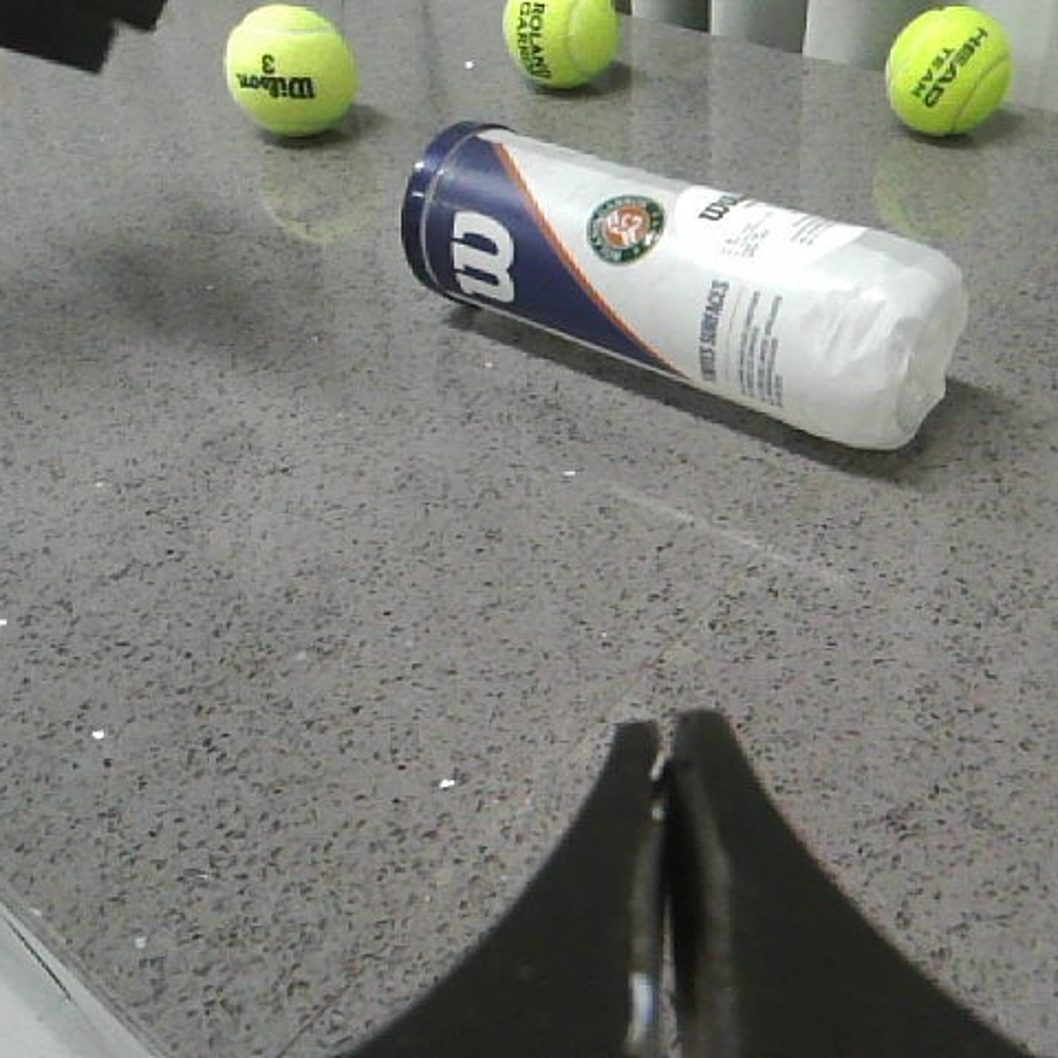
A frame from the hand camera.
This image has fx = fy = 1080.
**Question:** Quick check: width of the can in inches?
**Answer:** 2.8 inches

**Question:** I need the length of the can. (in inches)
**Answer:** 8.7 inches

